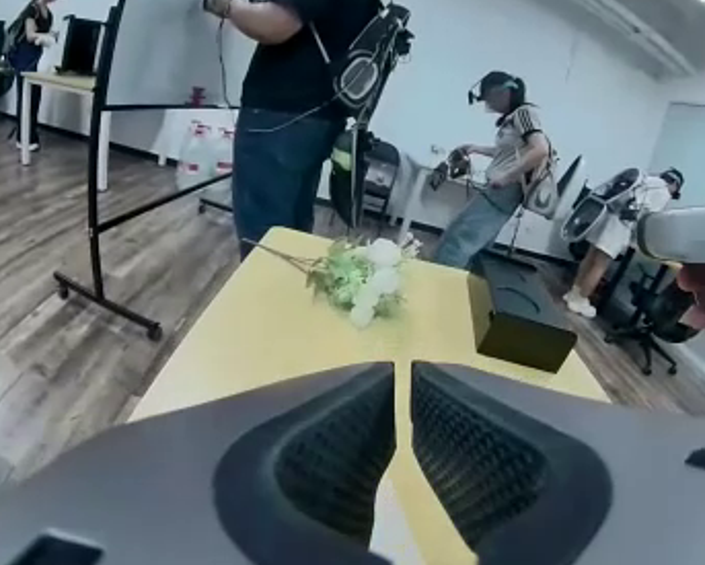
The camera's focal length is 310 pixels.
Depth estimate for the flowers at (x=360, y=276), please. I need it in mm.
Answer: 439 mm.
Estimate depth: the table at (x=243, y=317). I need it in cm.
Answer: 43.7 cm.
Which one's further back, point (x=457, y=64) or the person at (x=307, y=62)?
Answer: Point (x=457, y=64).
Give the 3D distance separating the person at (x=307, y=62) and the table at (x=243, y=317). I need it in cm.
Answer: 90.3 cm.
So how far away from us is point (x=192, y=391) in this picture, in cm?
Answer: 32.6 cm.
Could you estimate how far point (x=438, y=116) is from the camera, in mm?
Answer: 2726 mm.
